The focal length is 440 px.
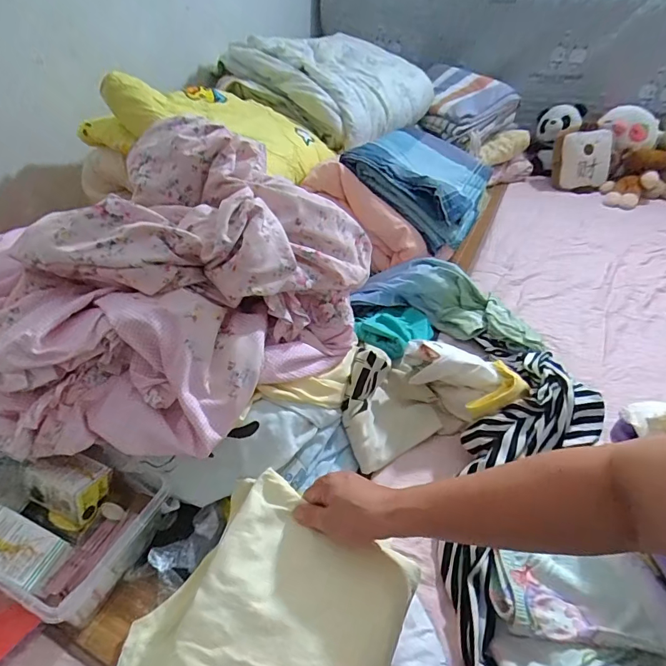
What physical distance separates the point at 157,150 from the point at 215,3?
3.293 feet

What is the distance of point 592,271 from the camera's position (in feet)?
3.449

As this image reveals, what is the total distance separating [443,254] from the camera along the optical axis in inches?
35.93

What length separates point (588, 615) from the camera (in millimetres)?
457

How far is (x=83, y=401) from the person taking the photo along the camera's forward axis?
48.4 centimetres

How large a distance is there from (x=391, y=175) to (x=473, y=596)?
71.3cm

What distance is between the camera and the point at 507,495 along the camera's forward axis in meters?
0.381

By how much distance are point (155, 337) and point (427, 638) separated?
419mm

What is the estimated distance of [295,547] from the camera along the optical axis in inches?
17.93

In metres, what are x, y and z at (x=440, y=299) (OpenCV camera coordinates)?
(0.207, -0.064, 0.843)

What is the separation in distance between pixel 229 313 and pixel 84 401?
0.184m

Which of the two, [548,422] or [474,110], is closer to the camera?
[548,422]

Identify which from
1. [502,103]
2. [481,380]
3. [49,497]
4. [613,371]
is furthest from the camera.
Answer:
[502,103]

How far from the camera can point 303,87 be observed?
1.015 meters

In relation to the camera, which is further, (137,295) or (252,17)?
(252,17)

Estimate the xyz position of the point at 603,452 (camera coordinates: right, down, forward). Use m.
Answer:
(0.218, 0.096, 0.353)

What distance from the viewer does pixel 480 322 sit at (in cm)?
83.2

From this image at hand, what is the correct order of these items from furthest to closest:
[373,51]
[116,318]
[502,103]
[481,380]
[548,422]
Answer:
[502,103] → [373,51] → [481,380] → [548,422] → [116,318]

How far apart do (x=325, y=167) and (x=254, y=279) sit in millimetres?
470

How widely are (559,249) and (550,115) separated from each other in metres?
0.718

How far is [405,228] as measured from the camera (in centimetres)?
84.0

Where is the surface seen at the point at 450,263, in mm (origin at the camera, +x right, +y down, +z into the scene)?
(229, -134, 851)

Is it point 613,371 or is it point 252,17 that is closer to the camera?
point 613,371
